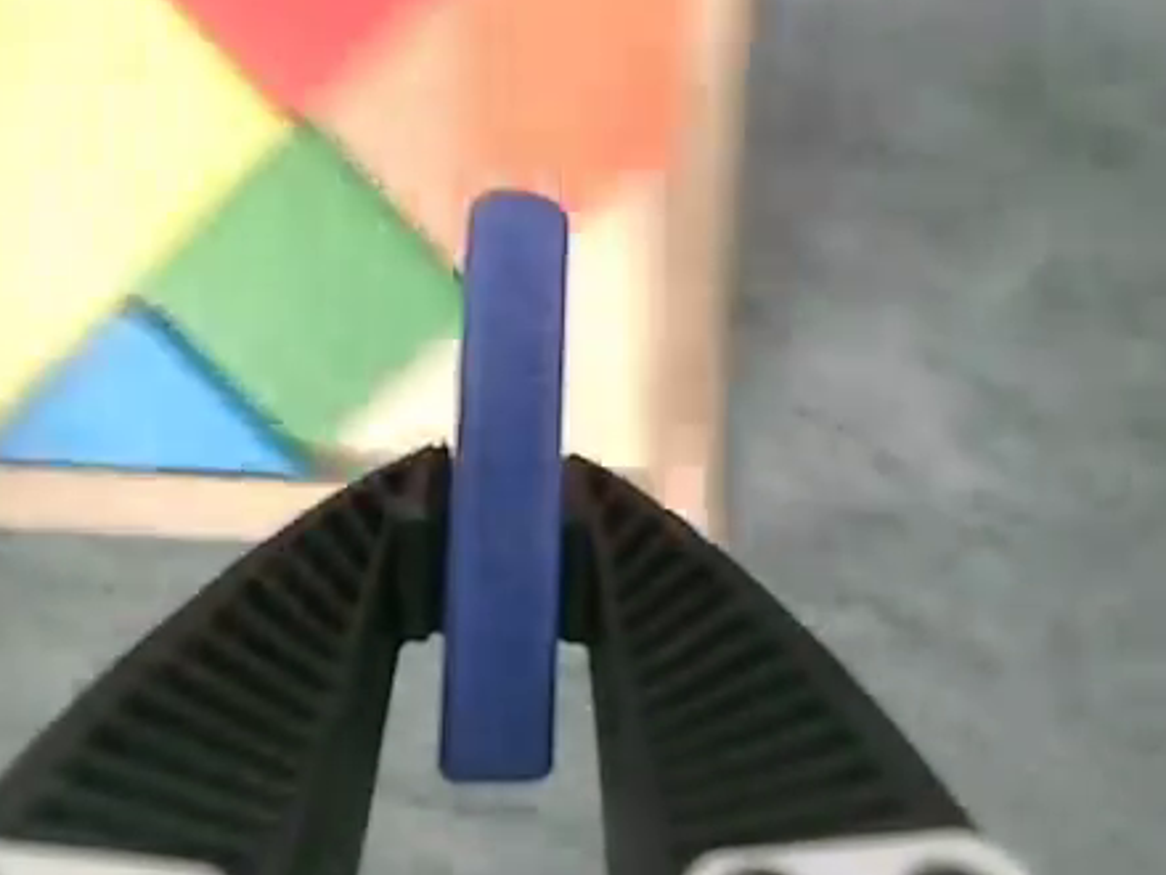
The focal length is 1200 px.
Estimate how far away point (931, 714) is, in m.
0.204
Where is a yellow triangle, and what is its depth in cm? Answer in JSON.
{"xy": [88, 125], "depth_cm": 18.1}
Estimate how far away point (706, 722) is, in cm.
8.9
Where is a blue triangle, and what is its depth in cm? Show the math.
Position in the image: (133, 401)
Endpoints: (142, 470), (148, 314)
Span in pixels = √((148 − 142)² + (470 − 314)²) = 156 px
Actual span ≈ 2.5 cm
Depth = focal length × actual span / span in pixels = 1200 × 2.5 / 156 = 19.2 cm
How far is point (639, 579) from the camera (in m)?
0.107
